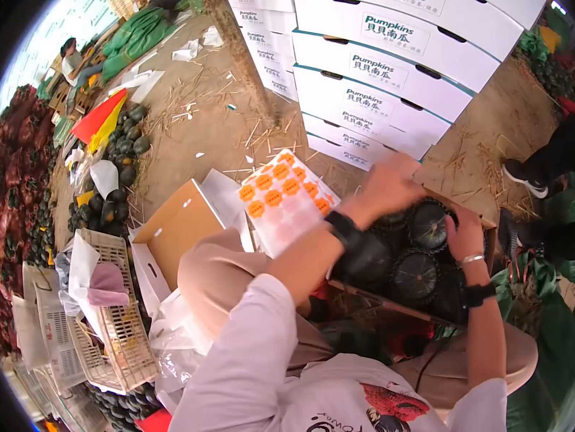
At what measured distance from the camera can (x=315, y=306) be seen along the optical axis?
1.845ft

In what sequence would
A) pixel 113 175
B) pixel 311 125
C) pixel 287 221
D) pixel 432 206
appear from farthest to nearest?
pixel 113 175, pixel 287 221, pixel 311 125, pixel 432 206

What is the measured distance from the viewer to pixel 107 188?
0.749 m

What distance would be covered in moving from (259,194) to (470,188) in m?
0.796

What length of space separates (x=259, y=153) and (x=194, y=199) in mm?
313

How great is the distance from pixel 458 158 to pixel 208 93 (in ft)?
3.791

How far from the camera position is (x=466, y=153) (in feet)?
2.145

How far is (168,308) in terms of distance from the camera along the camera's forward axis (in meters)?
0.656

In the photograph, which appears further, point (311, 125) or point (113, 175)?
point (113, 175)

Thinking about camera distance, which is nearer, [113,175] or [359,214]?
[359,214]

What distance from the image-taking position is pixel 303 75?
0.425 m

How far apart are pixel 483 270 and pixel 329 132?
0.530 m

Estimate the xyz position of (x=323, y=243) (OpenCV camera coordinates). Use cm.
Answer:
(5.3, 4.1, 31.9)

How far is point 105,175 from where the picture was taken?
2.662ft

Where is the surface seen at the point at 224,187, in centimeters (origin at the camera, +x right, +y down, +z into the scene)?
(-22.6, -10.2, 76.8)

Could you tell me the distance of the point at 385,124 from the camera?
1.439ft

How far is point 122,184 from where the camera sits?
2.842 ft

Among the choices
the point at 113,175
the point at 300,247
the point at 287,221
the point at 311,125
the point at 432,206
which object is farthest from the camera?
the point at 113,175

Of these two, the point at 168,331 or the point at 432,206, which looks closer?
the point at 432,206

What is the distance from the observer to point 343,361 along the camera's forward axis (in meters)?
0.338

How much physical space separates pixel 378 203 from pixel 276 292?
0.206m

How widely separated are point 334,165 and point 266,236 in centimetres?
32.6

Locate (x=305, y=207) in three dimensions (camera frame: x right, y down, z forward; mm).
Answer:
(55, -25, 693)
